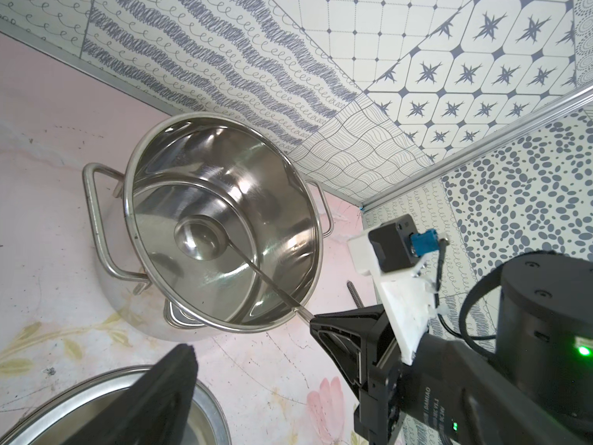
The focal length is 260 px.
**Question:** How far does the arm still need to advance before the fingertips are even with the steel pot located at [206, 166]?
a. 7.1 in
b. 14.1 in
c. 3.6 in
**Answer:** b

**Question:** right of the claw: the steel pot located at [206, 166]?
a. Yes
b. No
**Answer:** b

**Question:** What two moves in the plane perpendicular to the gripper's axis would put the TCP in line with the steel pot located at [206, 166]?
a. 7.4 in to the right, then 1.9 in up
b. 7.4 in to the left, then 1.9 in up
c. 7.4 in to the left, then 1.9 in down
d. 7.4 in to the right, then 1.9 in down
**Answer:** c

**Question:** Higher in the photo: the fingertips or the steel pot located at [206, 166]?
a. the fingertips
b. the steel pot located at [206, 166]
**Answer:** b

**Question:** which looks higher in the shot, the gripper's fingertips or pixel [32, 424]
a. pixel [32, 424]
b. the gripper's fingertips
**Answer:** b

